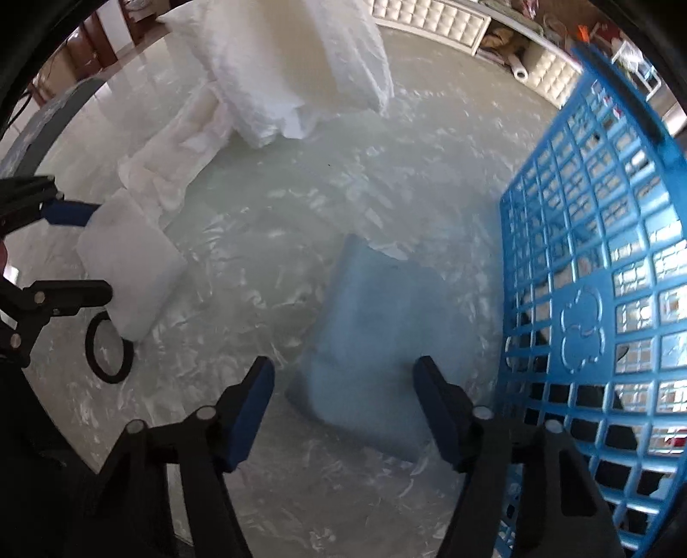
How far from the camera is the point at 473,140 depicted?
0.542 feet
